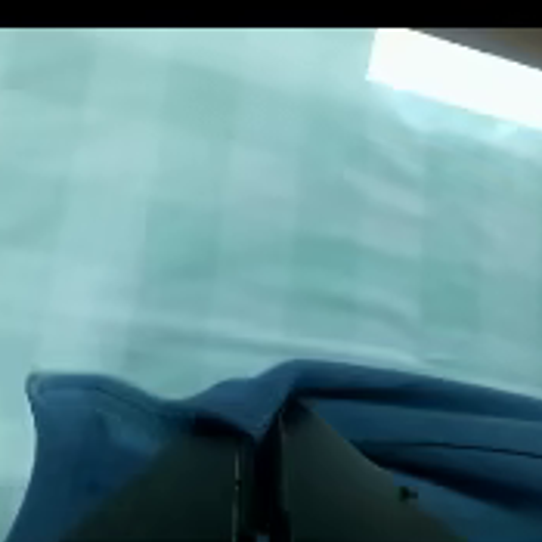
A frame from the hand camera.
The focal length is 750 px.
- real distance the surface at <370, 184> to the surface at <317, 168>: 31 millimetres
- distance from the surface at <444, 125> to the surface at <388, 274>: 99 millimetres
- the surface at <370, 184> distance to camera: 410 millimetres
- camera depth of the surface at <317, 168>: 401 millimetres
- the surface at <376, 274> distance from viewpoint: 399 millimetres
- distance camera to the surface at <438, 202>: 421 millimetres
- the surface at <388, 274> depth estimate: 402 millimetres
